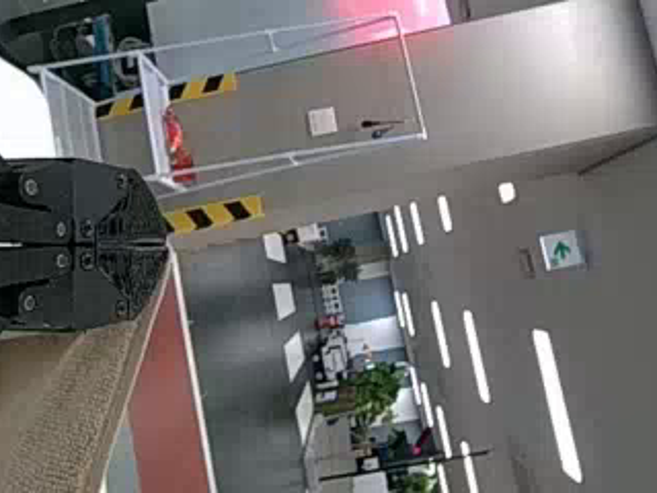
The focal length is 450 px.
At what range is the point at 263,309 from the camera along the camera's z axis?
567.8cm

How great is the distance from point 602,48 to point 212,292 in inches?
123.50

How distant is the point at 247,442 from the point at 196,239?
7.511 feet

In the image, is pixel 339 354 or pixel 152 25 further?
pixel 339 354

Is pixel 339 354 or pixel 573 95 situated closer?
pixel 573 95

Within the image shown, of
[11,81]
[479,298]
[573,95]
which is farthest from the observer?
[479,298]

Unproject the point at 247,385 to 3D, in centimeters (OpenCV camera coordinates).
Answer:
(-79.2, 134.8, 429.9)

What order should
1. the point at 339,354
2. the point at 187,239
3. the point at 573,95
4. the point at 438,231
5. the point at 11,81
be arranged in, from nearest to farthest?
the point at 11,81
the point at 573,95
the point at 187,239
the point at 438,231
the point at 339,354

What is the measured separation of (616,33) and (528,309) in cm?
262.3

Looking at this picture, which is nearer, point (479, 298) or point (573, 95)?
point (573, 95)

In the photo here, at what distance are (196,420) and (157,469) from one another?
646mm

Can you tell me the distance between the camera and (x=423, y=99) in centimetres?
206.4

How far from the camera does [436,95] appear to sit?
2.063m

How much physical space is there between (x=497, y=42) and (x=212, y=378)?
288.0 cm

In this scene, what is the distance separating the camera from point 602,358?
9.912 feet

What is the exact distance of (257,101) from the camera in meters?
2.119

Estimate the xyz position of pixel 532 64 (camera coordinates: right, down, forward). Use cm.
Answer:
(93.6, -83.6, 205.7)

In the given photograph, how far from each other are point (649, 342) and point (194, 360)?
2794 mm

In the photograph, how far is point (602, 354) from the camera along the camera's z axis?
301.0 centimetres

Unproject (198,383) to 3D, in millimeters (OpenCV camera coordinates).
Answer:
(-902, 943, 3039)

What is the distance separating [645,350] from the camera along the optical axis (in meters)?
2.556

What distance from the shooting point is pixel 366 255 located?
10.183m

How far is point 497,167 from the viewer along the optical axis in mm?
2234
